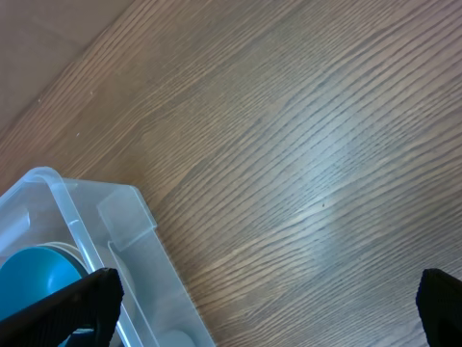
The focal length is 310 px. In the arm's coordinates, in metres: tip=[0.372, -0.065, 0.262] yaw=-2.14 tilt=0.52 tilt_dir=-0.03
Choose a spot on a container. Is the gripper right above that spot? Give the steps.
Container: pixel (50, 215)
Where the gripper would land: (332, 205)
Gap right in the picture ≈ -0.320 m
Gap up in the picture ≈ -0.015 m
Picture right, in the arm's axes = (cos(yaw), sin(yaw)) = (cos(-2.14), sin(-2.14)) = (-0.539, -0.842)
Picture up, in the arm's axes = (-sin(yaw), cos(yaw)) = (0.842, -0.539)
Move = gap right * picture right + gap up * picture up = -0.320 * (-0.539, -0.842) + (-0.015) * (0.842, -0.539) = (0.160, 0.278) m
Target = tip + move = (0.372, -0.065) + (0.160, 0.278) = (0.532, 0.213) m
Distance to move = sqrt(0.160^2 + 0.278^2) = 0.321 m
Lined up (within 0.02 m)? 0.321 >= 0.02, so no
